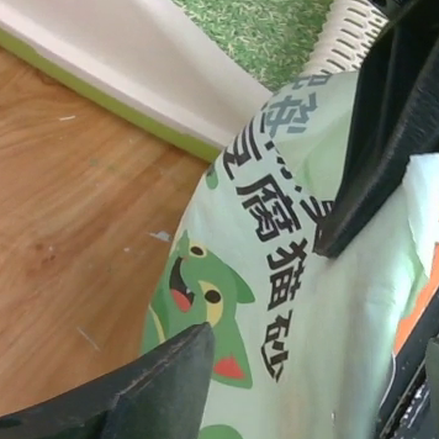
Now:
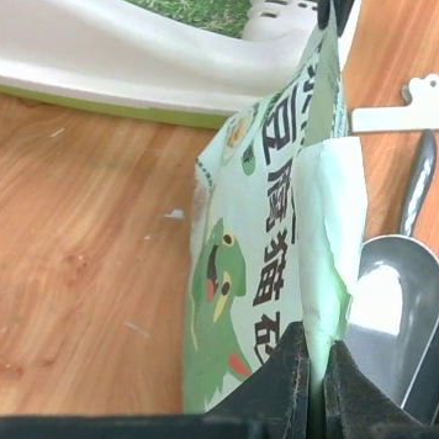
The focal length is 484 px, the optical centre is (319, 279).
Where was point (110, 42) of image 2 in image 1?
[180, 67]
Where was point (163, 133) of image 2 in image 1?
[171, 156]
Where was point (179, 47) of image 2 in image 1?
[239, 95]
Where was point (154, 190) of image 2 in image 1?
[147, 206]
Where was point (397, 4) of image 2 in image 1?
hidden
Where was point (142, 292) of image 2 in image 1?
[104, 303]
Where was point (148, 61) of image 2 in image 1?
[206, 95]
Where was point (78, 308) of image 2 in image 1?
[31, 301]
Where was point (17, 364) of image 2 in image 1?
out of view
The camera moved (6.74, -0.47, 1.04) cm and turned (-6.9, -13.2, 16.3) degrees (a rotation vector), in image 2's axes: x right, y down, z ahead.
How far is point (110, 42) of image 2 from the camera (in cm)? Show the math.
Same point in image 1: (180, 67)
Lens distortion: small
With the camera's turn undone = (180, 67) rotated by (6.9, 13.2, -16.3) degrees = (228, 41)
Parallax in x = 228 - 110 = 118 px
Pixels from centre = 228 - 319 = -91 px
Depth = (focal length * move right - pixels from centre * move ahead) / parallax = (484 * 6.74 - (-91) * 1.04) / 118 = (3262.16 - (-94.64)) / 118 = 3356.8 / 118 = 28.4 cm
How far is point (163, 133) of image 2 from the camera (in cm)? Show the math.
Same point in image 1: (171, 156)
Lens distortion: small
With the camera's turn undone = (171, 156) rotated by (6.9, 13.2, -16.3) degrees = (247, 131)
Parallax in x = 247 - 163 = 84 px
Pixels from centre = 247 - 319 = -72 px
Depth = (focal length * move right - pixels from centre * move ahead) / parallax = (484 * 6.74 - (-72) * 1.04) / 84 = (3262.16 - (-74.88)) / 84 = 3337.04 / 84 = 39.7 cm
